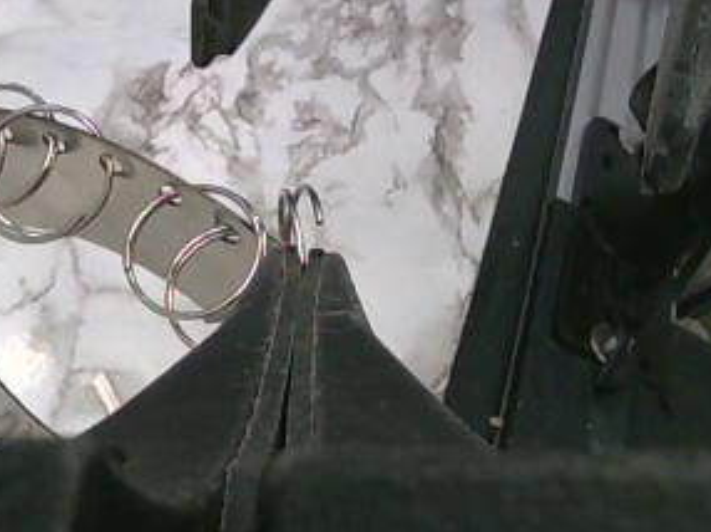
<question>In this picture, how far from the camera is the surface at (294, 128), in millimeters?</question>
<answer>550 millimeters</answer>
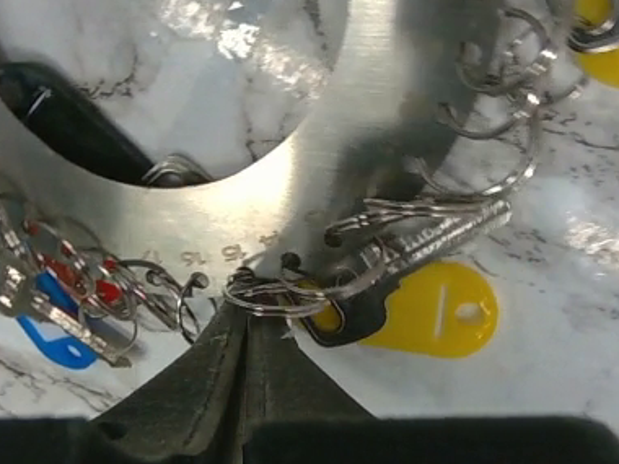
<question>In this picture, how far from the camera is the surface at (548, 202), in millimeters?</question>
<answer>129 millimeters</answer>
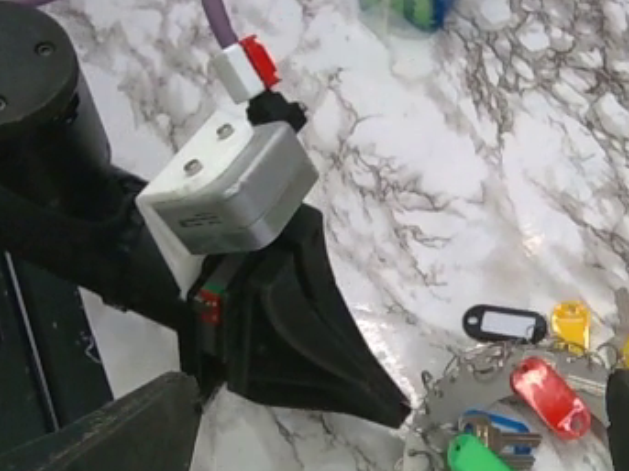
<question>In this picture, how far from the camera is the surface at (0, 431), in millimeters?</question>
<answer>423 millimeters</answer>
